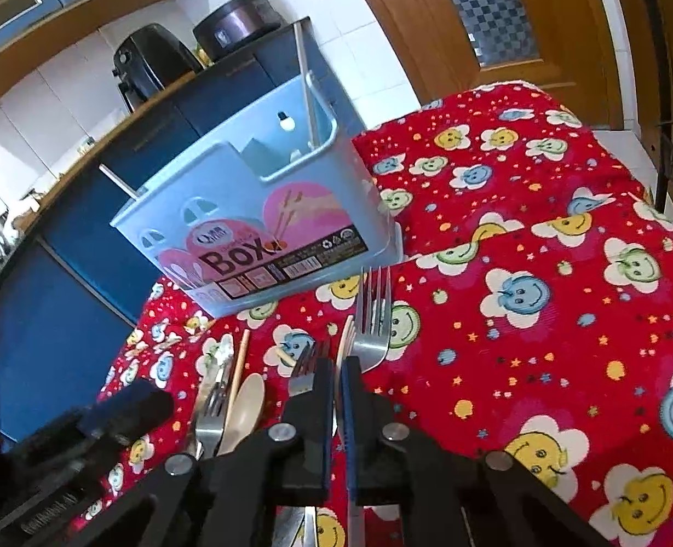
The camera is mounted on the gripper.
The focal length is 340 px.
[INFO] point-to-point distance the air fryer at (147, 61)–the light blue utensil box at (268, 219) (cm): 100.1
[INFO] depth to the light blue utensil box at (268, 219) (cm): 20.6
[INFO] the fork at (372, 329) / the pale spoon at (246, 411) distance (cm): 9.4
